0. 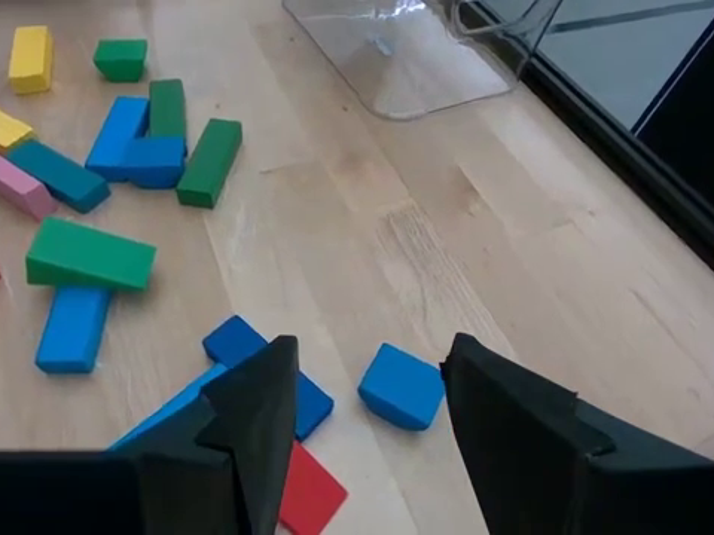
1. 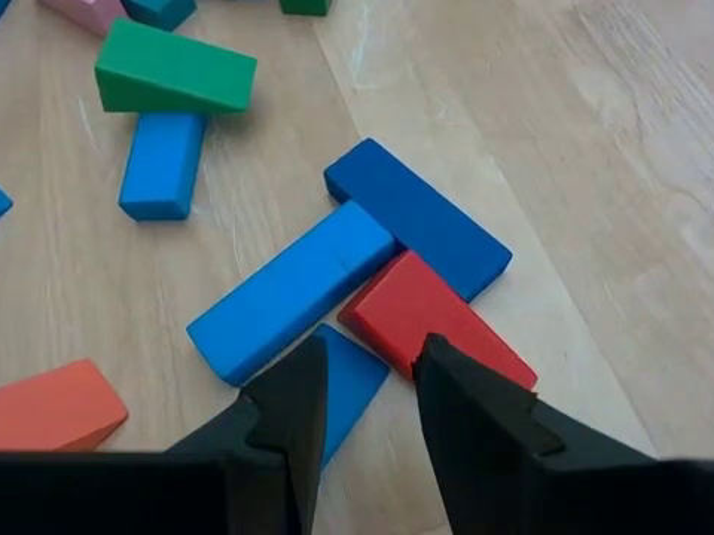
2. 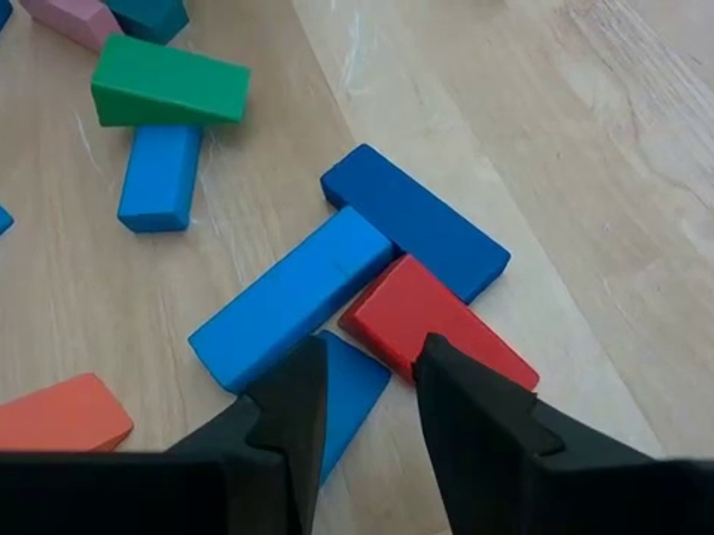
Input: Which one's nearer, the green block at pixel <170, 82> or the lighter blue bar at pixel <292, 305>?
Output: the lighter blue bar
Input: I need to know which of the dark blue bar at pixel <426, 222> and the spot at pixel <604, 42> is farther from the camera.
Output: the spot at pixel <604, 42>
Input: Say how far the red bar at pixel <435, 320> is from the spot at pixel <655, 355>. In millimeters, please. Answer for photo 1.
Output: about 74 mm
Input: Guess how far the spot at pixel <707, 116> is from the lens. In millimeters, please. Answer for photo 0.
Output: about 1328 mm
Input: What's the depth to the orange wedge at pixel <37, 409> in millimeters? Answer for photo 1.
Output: about 148 mm
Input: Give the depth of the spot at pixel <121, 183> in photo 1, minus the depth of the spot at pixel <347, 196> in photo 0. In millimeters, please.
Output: -129 mm
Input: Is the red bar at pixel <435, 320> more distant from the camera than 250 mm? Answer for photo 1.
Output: no
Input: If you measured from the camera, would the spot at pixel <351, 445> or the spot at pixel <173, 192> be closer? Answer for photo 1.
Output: the spot at pixel <351, 445>
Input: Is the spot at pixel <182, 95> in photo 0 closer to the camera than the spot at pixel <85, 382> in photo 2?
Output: no
